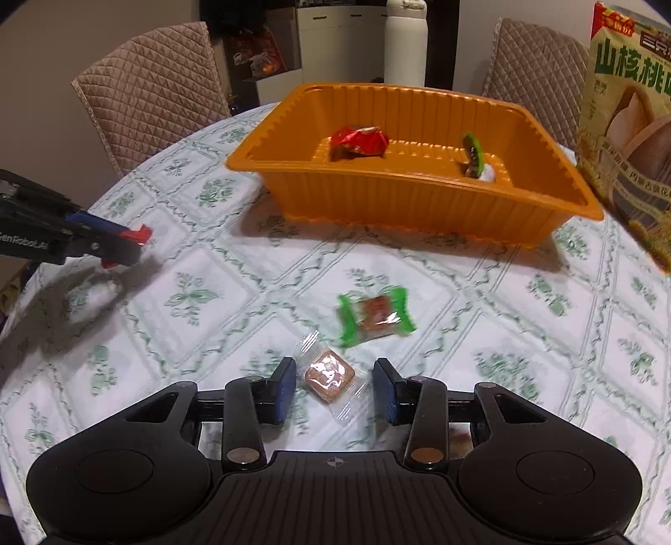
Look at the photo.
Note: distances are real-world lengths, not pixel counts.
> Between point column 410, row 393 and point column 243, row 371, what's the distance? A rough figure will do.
11 centimeters
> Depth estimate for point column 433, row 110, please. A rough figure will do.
30 centimeters
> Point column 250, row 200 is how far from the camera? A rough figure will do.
28 centimeters
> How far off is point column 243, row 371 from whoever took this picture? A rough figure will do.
17 centimeters
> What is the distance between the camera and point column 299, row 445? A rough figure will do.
15 centimeters
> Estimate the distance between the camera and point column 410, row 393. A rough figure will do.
10 centimeters
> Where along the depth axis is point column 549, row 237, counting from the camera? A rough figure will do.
23 centimeters
